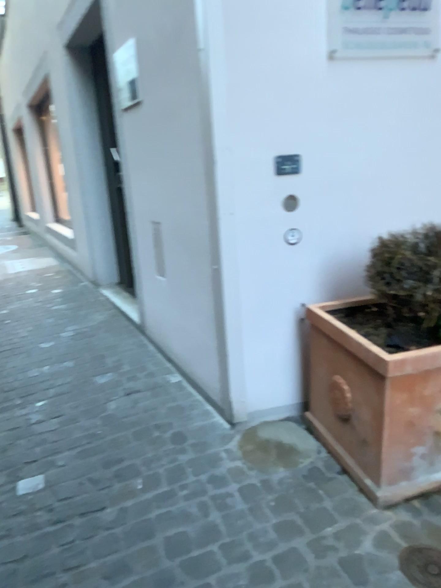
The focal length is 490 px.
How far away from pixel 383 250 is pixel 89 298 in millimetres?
3108

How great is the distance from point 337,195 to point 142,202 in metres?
1.24

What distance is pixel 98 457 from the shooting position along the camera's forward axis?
202 centimetres

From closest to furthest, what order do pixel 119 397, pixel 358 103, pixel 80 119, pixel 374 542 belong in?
pixel 374 542, pixel 358 103, pixel 119 397, pixel 80 119

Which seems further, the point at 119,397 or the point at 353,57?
the point at 119,397

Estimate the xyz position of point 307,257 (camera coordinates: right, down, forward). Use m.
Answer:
(0.38, -0.13, 2.06)

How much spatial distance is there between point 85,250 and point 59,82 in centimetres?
148

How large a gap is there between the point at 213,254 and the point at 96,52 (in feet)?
9.00

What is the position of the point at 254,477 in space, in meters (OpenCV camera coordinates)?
(0.13, 0.71, 1.82)

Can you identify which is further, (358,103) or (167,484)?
(358,103)

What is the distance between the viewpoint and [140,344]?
316 cm

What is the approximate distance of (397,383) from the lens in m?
1.56

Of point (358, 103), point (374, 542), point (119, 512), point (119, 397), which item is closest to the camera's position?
point (374, 542)

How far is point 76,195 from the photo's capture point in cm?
445

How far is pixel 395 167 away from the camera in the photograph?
208 centimetres

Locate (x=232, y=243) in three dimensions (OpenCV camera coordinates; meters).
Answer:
(0.05, -0.18, 1.95)

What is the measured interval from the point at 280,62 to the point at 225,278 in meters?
0.86

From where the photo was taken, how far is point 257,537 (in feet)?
5.09

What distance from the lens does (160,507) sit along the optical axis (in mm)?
1711

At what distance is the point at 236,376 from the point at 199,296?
1.34ft

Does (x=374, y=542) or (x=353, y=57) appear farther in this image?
(x=353, y=57)

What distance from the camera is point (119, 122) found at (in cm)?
274

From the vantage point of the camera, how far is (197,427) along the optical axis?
218 centimetres
